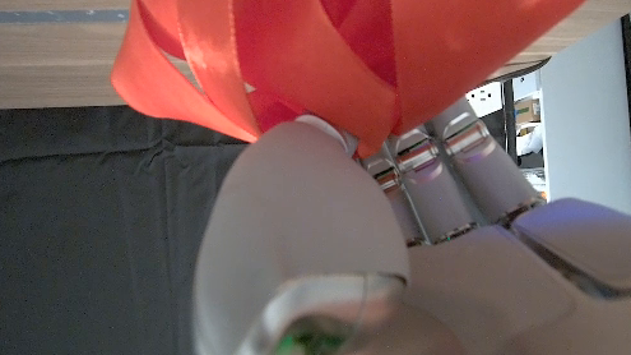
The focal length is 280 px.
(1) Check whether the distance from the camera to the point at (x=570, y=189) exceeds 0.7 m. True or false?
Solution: true
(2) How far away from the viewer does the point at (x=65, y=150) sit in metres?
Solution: 0.64 m
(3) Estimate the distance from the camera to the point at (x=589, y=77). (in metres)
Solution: 1.21 m
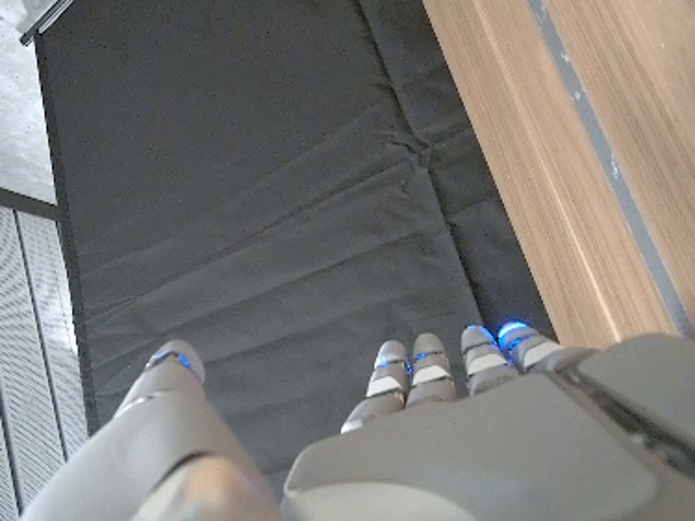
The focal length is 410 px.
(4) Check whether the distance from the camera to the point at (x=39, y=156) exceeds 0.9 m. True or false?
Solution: true
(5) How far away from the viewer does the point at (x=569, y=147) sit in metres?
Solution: 0.32 m
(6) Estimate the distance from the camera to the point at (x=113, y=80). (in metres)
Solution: 0.93 m
